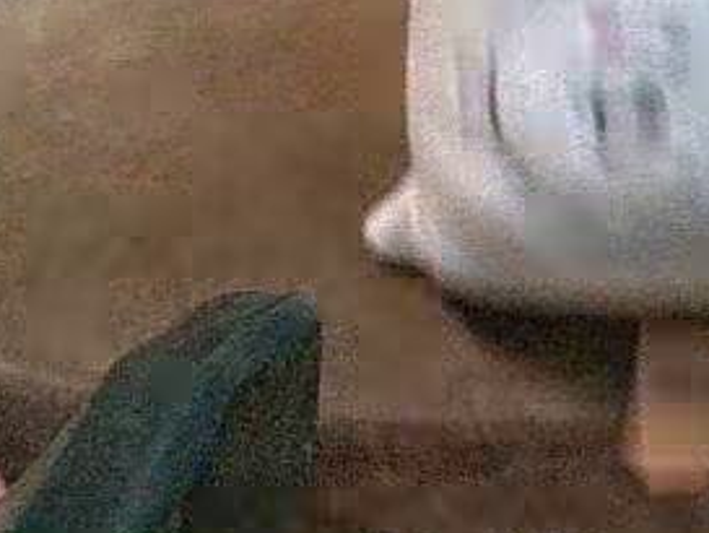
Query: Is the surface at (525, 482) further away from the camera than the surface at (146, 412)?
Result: yes
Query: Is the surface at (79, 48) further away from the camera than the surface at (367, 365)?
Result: yes
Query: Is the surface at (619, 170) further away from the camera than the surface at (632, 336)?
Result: no
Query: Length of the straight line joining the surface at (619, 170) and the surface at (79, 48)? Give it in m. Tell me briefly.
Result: It comes to 0.282 metres.
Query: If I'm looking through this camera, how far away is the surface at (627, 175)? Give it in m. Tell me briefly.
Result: The surface at (627, 175) sits about 0.229 metres away.
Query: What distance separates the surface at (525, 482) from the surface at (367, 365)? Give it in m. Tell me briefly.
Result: Best guess: 0.063 metres.
